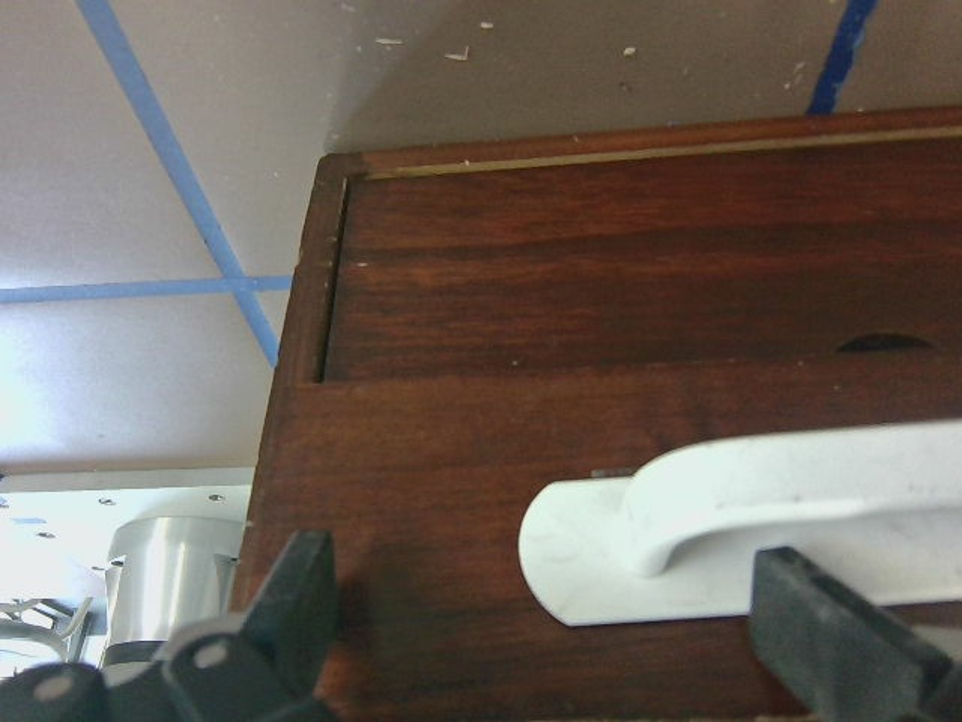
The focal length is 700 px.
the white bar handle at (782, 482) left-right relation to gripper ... right
